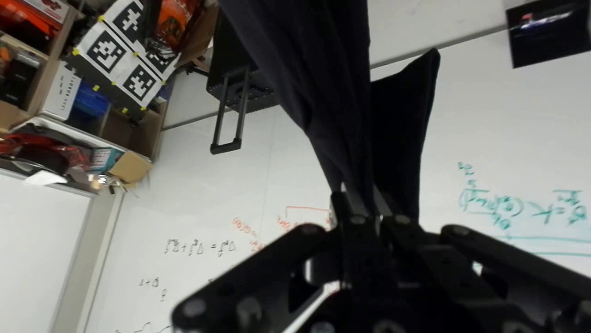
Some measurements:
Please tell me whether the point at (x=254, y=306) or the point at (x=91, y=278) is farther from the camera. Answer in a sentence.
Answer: The point at (x=91, y=278) is further away.
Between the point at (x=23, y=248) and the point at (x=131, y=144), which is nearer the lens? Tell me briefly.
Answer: The point at (x=23, y=248).
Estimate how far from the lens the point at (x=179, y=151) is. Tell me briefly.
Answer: 6.7 ft from the camera.
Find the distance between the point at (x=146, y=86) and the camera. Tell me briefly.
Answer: 7.0 ft from the camera.
